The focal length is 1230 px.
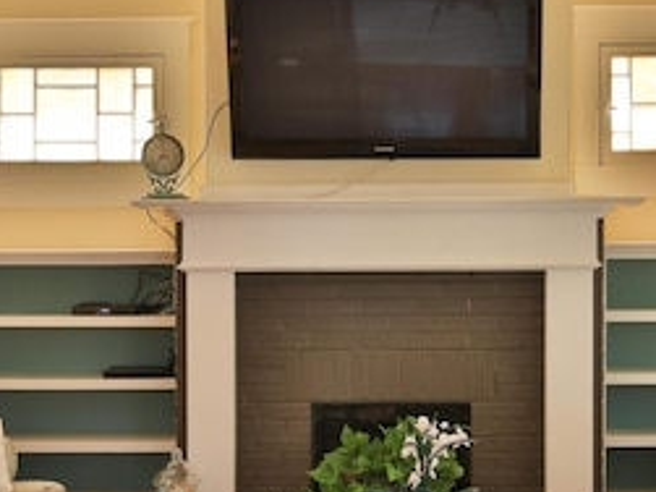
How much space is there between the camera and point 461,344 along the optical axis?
211 inches

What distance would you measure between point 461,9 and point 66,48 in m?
1.91

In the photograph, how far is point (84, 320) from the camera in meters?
5.60

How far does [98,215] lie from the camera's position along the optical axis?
587cm

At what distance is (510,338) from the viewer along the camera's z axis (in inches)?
211

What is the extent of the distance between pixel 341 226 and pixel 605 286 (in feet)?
3.97

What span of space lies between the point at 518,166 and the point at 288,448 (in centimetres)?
158

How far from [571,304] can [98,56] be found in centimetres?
248

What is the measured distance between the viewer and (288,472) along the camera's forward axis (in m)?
5.39

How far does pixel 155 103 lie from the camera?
19.1 feet

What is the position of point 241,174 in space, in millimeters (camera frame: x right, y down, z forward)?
(-370, -310, 5365)

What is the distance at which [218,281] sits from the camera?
208 inches

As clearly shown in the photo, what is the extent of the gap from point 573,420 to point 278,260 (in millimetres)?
1427

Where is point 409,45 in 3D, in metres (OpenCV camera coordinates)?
(0.34, -0.84, 5.21)

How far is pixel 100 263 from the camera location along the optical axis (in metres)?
5.59

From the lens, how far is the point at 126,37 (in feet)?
19.1

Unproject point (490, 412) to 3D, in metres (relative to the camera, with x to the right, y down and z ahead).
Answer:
(0.71, 0.73, 5.37)

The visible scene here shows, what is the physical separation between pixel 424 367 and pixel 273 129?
1.22m
